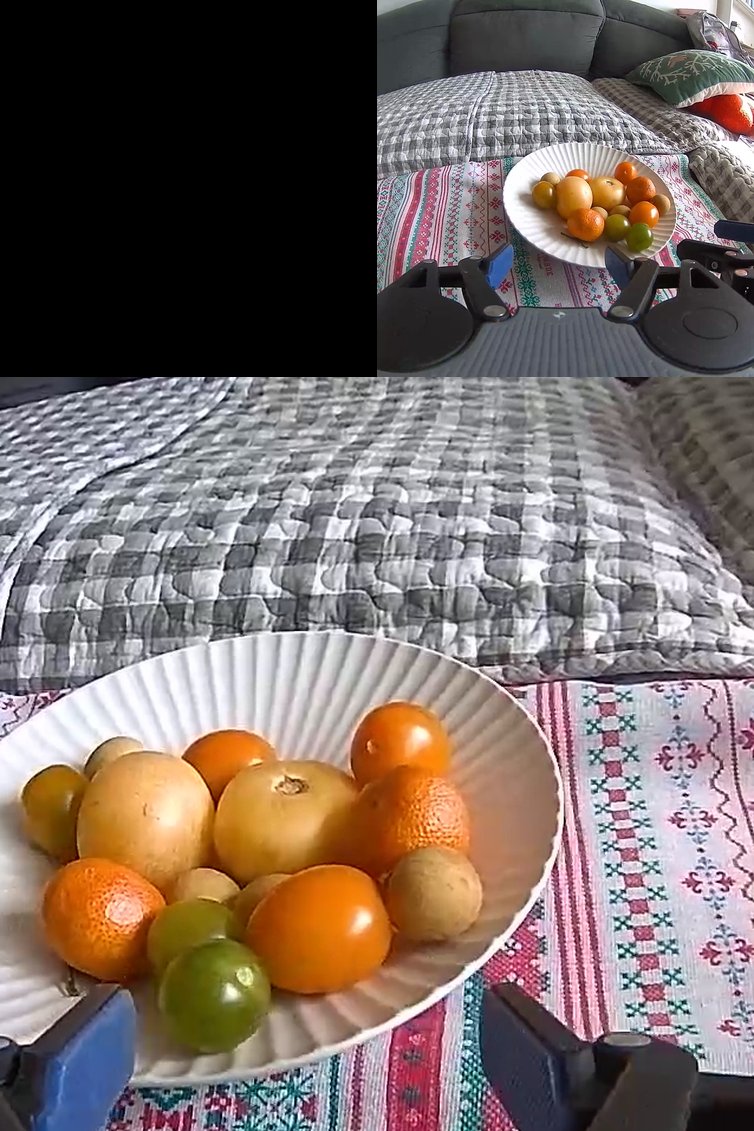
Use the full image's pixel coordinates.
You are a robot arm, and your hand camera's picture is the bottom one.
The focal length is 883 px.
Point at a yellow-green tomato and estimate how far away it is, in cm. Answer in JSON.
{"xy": [50, 807], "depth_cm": 28.9}
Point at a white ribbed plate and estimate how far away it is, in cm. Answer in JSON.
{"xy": [314, 658], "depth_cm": 34.7}
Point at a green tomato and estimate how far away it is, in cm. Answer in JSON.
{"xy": [215, 996], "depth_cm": 20.2}
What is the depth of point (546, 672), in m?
0.340
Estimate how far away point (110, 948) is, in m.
0.239
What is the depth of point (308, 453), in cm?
49.5
